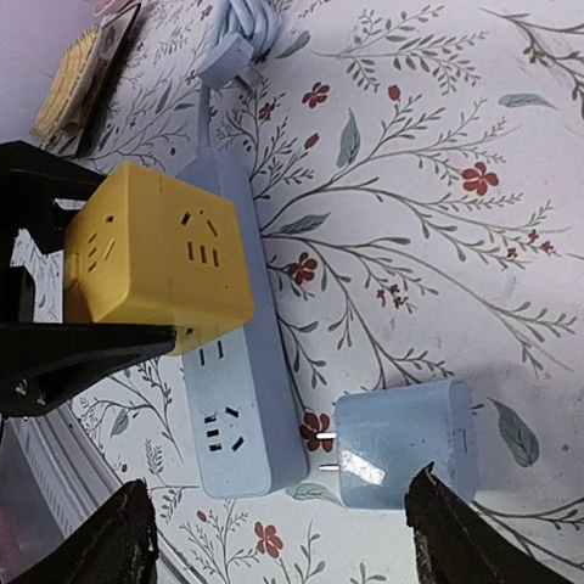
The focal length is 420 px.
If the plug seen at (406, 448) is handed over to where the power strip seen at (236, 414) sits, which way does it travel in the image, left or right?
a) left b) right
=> a
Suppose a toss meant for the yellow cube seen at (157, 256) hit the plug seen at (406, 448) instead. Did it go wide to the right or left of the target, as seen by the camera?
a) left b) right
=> b
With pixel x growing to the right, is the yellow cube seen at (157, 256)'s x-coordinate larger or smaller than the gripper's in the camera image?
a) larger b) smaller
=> b
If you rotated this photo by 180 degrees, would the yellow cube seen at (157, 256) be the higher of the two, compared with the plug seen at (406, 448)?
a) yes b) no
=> b
